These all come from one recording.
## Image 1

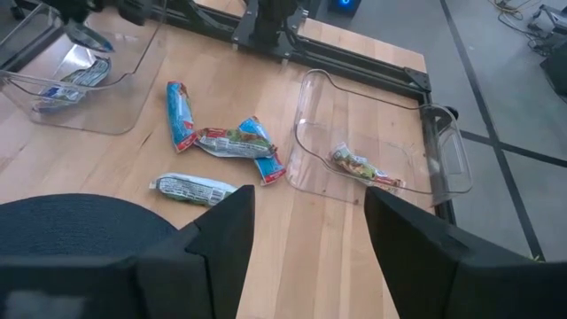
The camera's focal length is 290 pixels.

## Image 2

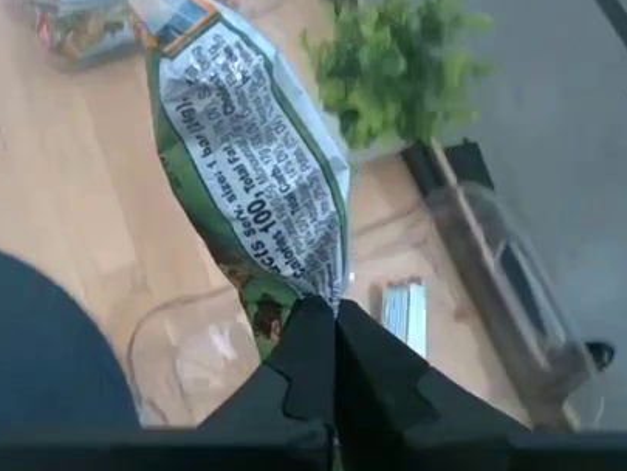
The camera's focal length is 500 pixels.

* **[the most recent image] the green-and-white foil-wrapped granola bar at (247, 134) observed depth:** 9.9 cm
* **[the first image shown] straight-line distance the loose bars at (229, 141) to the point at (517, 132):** 252.3 cm
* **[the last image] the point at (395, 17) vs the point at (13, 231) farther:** the point at (13, 231)
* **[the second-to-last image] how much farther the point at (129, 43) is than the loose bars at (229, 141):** 10.3 cm
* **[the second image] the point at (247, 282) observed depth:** 10.9 cm
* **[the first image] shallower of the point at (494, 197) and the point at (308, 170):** the point at (308, 170)
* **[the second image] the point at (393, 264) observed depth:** 41.9 cm
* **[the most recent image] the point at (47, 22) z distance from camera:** 43.6 cm
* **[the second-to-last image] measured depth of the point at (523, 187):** 180.5 cm
